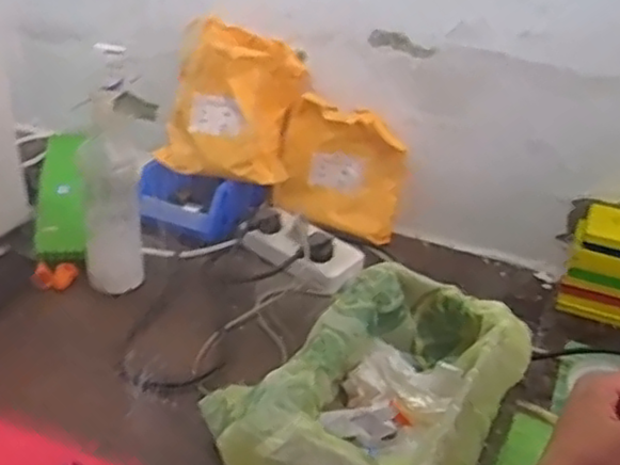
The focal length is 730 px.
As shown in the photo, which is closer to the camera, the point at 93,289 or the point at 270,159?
the point at 93,289

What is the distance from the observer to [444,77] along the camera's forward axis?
87.7 cm

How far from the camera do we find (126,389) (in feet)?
2.330

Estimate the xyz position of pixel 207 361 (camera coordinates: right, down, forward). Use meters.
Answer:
(-0.107, 0.135, 0.759)

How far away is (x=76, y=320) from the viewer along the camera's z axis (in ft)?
2.644

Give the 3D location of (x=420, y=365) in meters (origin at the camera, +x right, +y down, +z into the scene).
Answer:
(0.114, 0.136, 0.739)

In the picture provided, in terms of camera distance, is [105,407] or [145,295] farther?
[145,295]

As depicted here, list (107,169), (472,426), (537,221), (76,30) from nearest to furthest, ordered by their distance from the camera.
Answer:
(472,426), (107,169), (537,221), (76,30)

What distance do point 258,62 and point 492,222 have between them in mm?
372

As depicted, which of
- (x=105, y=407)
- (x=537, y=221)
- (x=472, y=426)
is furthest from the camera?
(x=537, y=221)

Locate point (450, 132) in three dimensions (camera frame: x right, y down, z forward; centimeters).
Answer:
(17.6, -12.4, 91.2)

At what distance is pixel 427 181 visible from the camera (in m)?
0.953

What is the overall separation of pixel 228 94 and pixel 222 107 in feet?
0.059

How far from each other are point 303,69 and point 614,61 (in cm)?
37.9

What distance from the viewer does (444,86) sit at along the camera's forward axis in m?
0.884

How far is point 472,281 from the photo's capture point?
0.947 meters

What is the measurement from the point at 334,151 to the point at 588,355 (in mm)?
397

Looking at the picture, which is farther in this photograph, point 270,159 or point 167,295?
point 270,159

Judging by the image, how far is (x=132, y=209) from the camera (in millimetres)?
840

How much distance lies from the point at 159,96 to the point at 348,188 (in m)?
0.315

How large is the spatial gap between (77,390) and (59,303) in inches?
5.74

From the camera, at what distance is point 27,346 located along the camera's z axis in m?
0.778

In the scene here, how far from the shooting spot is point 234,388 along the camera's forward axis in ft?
2.178
